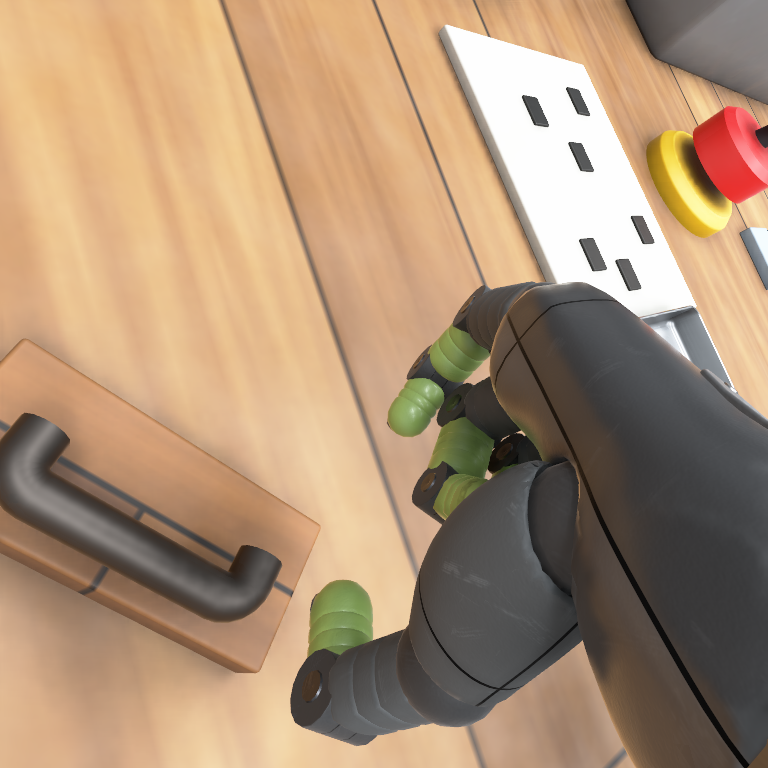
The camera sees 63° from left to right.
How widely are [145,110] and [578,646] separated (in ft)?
1.169

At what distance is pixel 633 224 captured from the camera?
0.545 m

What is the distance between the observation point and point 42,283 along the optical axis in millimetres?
240

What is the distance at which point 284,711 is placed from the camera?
239 millimetres

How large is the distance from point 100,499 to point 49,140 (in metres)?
0.166

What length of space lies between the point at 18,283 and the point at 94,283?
2.7cm

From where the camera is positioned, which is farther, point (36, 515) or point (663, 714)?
point (36, 515)

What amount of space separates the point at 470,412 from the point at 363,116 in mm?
279

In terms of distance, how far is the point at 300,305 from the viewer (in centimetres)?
31.1

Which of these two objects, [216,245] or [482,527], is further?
[216,245]

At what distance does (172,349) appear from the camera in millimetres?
263

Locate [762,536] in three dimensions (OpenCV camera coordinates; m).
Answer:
(0.042, 0.017, 0.070)

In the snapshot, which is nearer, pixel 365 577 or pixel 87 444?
pixel 87 444

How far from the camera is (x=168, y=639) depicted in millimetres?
224

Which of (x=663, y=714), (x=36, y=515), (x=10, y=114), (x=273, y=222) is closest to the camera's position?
(x=663, y=714)

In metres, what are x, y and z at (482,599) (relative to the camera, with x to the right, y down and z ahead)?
(0.016, 0.035, 0.100)

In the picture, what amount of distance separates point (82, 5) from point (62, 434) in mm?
230

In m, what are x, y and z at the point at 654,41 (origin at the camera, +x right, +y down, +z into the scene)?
(0.327, -0.414, 0.751)

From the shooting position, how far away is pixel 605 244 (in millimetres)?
501

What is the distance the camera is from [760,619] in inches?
2.58

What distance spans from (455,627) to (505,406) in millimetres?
45

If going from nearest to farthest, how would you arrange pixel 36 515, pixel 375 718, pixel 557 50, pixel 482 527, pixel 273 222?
pixel 482 527 < pixel 375 718 < pixel 36 515 < pixel 273 222 < pixel 557 50

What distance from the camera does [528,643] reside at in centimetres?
10.0
